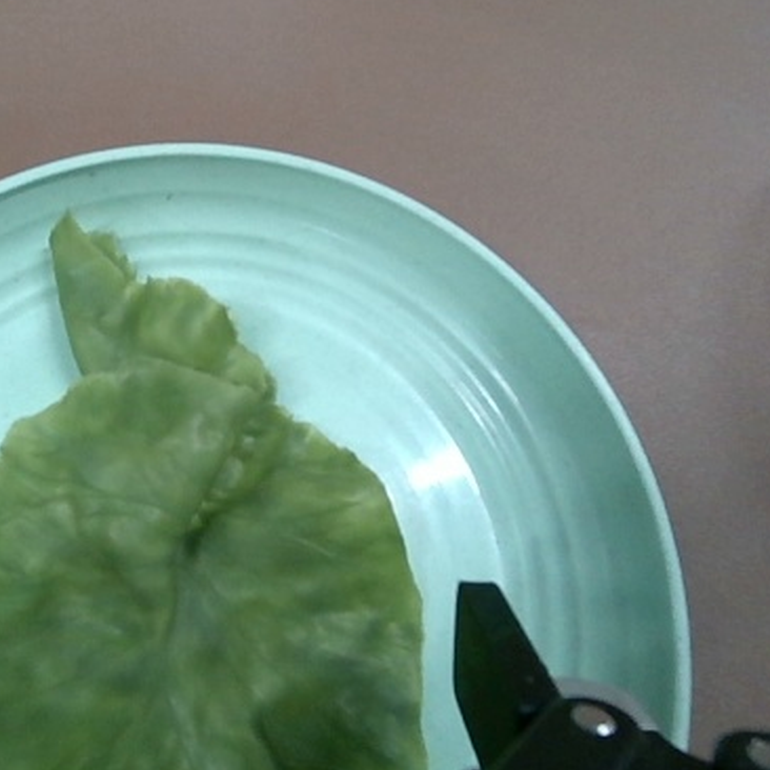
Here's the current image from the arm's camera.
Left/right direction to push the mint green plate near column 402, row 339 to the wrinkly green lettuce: left.
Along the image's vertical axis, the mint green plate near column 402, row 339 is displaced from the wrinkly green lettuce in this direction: up.
